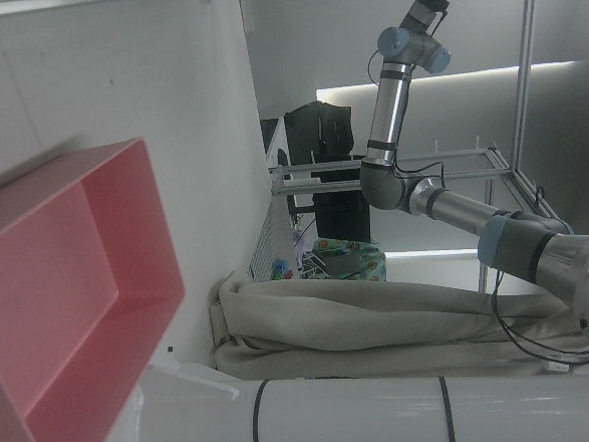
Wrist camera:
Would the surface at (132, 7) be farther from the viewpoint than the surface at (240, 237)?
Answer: No
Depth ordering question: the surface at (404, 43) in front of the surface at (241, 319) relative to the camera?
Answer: No
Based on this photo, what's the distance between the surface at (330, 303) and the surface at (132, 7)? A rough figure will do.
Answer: 72 cm
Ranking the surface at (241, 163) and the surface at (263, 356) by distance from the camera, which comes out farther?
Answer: The surface at (241, 163)
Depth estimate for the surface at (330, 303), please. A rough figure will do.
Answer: 107 cm
